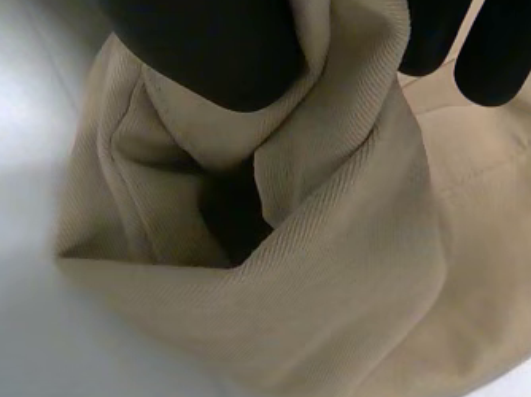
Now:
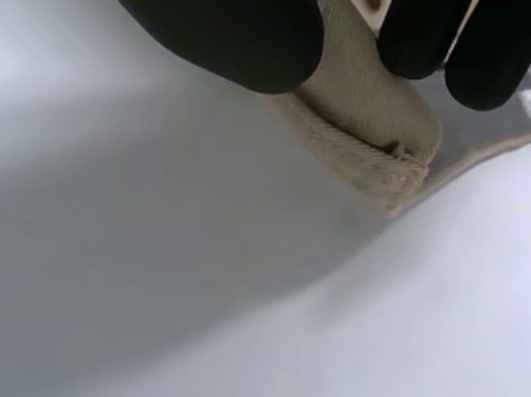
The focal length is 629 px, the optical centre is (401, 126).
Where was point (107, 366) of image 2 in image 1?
out of view
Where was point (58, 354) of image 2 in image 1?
out of view
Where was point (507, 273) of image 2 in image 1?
out of view
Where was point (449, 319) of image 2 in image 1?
out of view
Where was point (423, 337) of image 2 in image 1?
out of view
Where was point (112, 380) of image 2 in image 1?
out of view
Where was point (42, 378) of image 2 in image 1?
out of view
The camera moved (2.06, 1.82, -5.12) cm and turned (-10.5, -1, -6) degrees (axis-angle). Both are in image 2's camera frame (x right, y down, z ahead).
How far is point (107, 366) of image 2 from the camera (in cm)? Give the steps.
Same point in image 1: out of view, so can't triangulate
Estimated depth ~ 15.4 cm
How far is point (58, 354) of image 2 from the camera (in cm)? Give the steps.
Same point in image 1: out of view, so can't triangulate
Estimated depth ~ 14.9 cm
